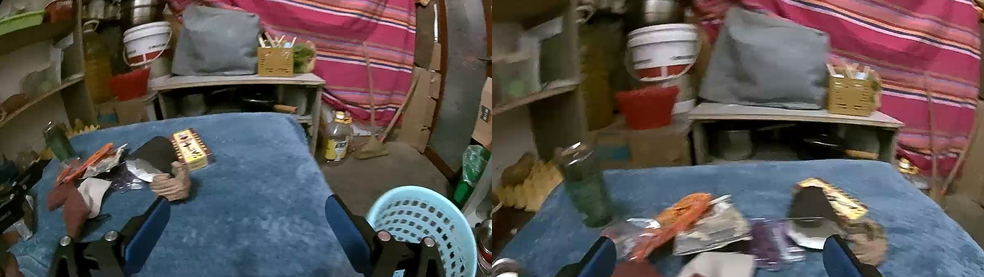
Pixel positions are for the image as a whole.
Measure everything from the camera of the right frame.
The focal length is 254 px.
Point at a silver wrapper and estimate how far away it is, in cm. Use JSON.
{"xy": [713, 230], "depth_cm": 29.5}
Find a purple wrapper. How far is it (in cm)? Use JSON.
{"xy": [768, 245], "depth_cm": 29.3}
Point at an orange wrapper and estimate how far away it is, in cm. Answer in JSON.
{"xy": [677, 222], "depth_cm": 30.5}
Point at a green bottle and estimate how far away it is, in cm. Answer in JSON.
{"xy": [586, 189], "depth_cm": 29.0}
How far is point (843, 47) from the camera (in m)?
0.980
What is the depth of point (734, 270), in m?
0.242
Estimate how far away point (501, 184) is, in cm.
58.6
